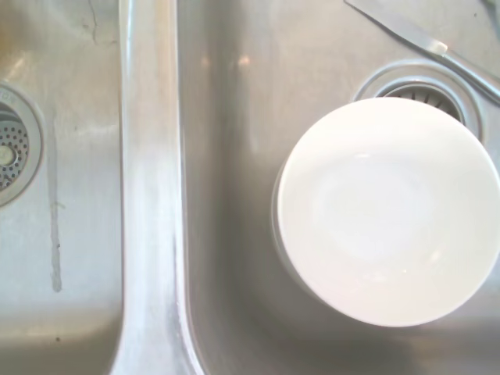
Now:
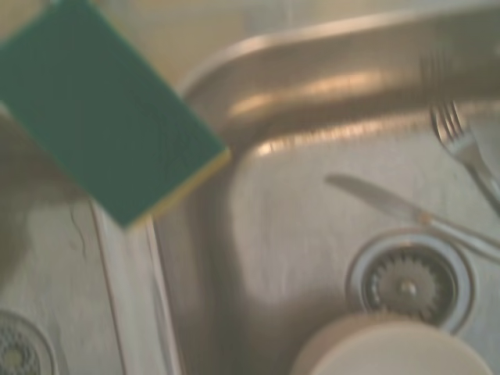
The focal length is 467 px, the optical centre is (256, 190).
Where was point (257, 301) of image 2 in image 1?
[258, 113]
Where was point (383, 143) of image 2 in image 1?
out of view
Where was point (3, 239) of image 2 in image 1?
[16, 14]
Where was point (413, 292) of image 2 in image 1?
hidden
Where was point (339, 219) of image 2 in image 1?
[353, 42]
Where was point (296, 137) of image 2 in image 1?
out of view
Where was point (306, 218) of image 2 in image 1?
[320, 36]
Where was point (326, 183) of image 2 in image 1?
[345, 4]
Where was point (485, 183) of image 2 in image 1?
out of view
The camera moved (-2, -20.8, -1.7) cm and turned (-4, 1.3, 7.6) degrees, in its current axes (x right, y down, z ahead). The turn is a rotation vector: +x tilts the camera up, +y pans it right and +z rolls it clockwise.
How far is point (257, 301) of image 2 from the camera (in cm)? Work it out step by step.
Match in image 1: (258, 113)
Lens distortion: small
With the camera's turn undone = (258, 113) rotated by (4, -1.3, -7.6) degrees = (235, 80)
Parallax in y = 80 − 301 = -221 px
Pixels from centre = 80 − 190 = -110 px
Depth = (focal length × move down − pixels from centre × move ahead) ÷ parallax = (467 × (-20.8) − (-110) × (-1.7)) ÷ (-221) = (-9713.6 − 187) ÷ (-221) = -9900.6 ÷ (-221) = 44.8 cm
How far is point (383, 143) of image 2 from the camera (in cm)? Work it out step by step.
Match in image 1: out of view, so can't triangulate
Depth ≈ 45.0 cm
